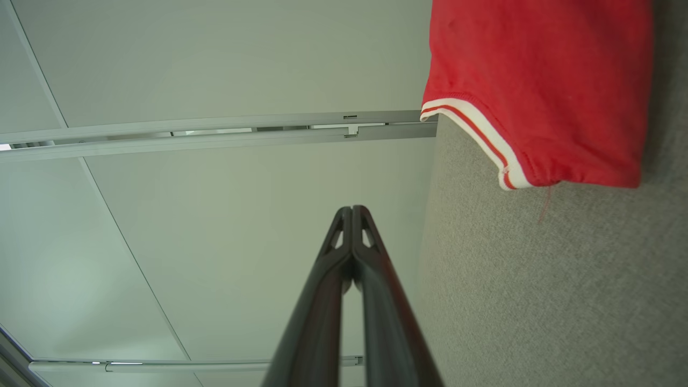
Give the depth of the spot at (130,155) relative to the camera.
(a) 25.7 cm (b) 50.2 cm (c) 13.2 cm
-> b
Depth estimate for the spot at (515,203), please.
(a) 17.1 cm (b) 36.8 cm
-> a
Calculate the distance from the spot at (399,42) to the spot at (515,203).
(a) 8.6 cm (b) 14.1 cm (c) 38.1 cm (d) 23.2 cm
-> c
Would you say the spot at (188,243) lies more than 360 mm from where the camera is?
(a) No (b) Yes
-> b
